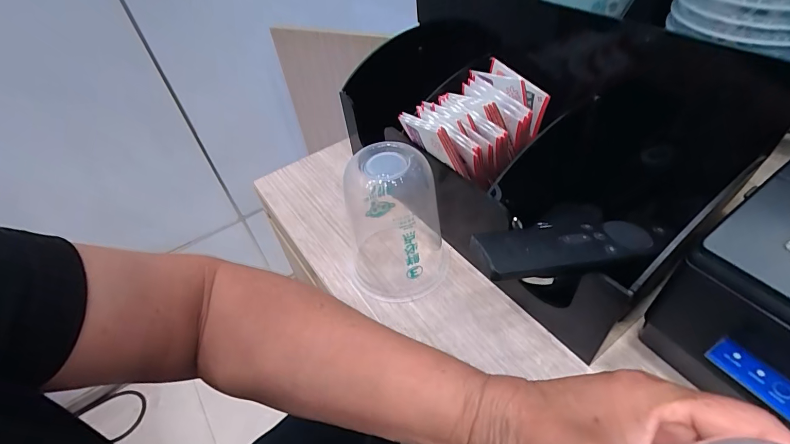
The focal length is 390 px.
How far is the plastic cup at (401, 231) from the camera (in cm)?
30.3
